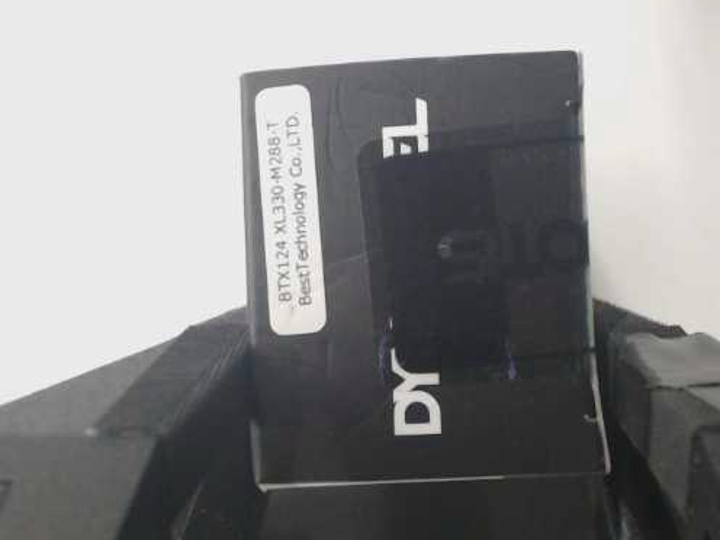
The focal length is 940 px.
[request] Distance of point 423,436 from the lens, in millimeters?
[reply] 119 mm
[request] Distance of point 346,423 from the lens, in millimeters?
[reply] 121 mm
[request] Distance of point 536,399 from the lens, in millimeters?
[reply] 119 mm
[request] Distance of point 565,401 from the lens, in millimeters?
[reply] 119 mm
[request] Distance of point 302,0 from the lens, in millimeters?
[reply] 196 mm
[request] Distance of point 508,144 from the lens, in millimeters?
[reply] 120 mm
